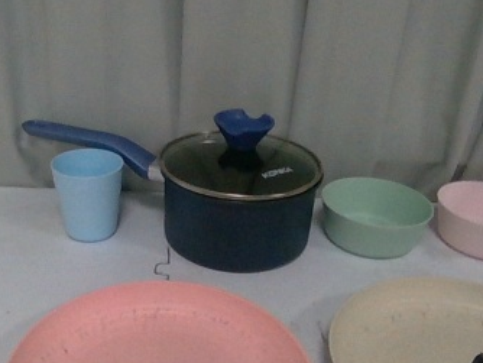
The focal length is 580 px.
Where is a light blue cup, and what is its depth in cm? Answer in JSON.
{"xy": [86, 174], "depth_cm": 64.1}
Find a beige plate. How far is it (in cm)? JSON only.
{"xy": [407, 337], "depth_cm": 49.6}
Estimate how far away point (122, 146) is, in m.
0.636
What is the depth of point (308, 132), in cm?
66.6
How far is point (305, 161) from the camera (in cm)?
59.8
